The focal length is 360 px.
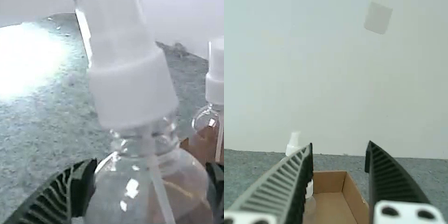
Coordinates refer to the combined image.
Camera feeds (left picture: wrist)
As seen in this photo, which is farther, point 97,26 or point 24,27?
point 24,27

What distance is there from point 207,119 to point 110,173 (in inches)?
5.60

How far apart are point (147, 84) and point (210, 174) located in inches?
1.64

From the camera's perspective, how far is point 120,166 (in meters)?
0.112

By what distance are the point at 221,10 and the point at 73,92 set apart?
0.798 ft

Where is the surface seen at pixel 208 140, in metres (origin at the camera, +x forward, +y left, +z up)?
(0.248, -0.067, -0.020)

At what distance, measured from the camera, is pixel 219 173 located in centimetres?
11.4

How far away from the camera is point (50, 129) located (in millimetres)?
399

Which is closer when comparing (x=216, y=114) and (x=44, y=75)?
(x=216, y=114)

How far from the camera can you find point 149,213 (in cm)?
10.7

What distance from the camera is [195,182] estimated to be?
0.362ft

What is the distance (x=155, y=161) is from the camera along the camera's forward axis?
0.353 ft

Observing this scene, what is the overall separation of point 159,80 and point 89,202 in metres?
0.045

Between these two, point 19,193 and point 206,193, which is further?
point 19,193

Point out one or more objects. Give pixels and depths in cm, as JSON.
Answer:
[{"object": "bottle", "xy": [138, 203], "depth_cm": 10.8}]

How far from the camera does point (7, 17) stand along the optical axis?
104.7 centimetres

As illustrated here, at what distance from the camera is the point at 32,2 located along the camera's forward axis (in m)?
0.916

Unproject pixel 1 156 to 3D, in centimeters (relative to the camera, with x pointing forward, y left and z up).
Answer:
(36.5, 10.3, -4.1)
